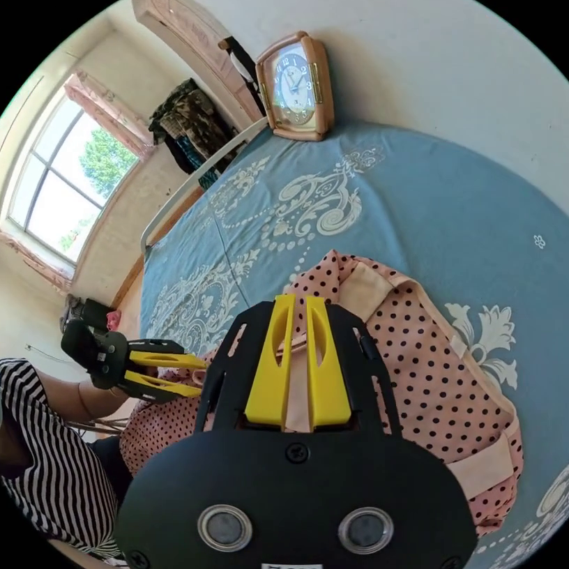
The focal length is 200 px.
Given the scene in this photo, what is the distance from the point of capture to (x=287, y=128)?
20.51 inches

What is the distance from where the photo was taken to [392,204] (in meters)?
0.230

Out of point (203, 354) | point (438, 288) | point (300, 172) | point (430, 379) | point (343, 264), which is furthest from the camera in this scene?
point (300, 172)

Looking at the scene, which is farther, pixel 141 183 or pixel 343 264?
pixel 141 183

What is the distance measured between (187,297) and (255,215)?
220 millimetres

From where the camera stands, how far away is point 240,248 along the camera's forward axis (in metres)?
0.363

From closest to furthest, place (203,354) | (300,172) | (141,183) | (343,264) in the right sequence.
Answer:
1. (343,264)
2. (203,354)
3. (300,172)
4. (141,183)

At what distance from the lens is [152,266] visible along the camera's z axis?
60.4cm

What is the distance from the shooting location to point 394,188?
240 millimetres

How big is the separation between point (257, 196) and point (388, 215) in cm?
30.3

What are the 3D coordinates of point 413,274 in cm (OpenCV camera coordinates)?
(13.6, -1.3, 17.9)

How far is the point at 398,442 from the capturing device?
0.039 metres

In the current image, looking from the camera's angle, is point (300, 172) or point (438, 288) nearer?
point (438, 288)

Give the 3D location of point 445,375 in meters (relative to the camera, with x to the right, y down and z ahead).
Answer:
(0.141, 0.077, 0.122)

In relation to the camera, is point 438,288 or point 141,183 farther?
point 141,183

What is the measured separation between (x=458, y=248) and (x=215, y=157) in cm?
74.9

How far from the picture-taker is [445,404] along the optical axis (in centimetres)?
11.1

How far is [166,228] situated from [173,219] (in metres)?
0.145

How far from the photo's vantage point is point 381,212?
0.235 metres

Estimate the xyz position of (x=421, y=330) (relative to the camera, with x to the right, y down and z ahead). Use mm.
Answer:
(128, 41, 151)

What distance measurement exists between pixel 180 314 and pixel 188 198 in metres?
2.259

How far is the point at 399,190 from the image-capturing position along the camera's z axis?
9.23 inches

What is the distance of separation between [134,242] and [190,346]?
2.669 metres
